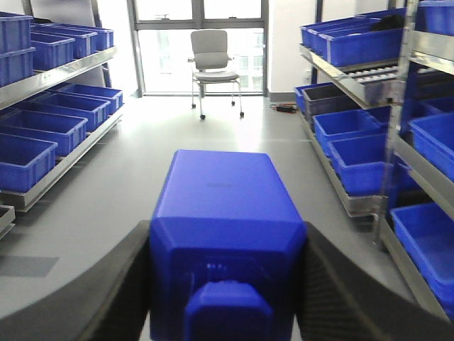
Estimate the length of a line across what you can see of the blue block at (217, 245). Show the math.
Actual size ≈ 4.5 cm
Edges: (150, 245), (305, 245)
Apparent size = 305 - 150 = 155 px
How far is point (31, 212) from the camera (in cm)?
210.6
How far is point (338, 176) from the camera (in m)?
1.932
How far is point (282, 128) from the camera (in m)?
3.371
